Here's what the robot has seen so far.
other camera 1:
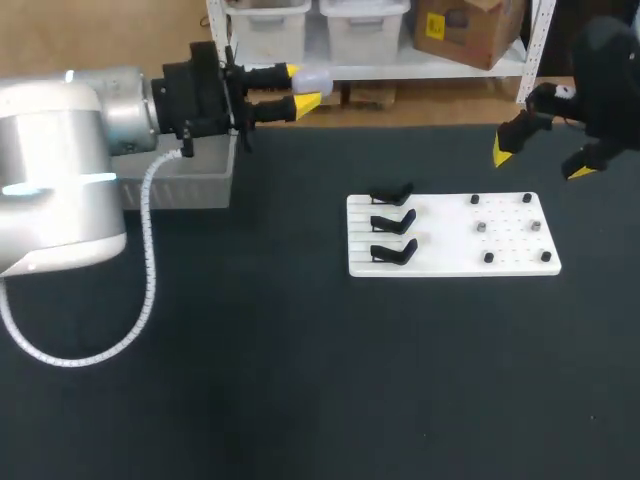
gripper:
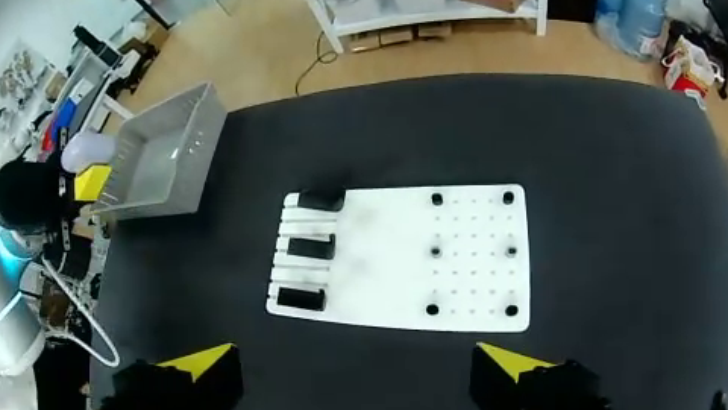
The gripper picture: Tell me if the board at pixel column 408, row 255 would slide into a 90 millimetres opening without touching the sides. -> No
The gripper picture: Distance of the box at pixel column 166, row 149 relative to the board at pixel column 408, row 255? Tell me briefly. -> About 582 millimetres apart.
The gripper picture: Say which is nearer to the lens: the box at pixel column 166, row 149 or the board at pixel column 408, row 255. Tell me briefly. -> Going with the board.
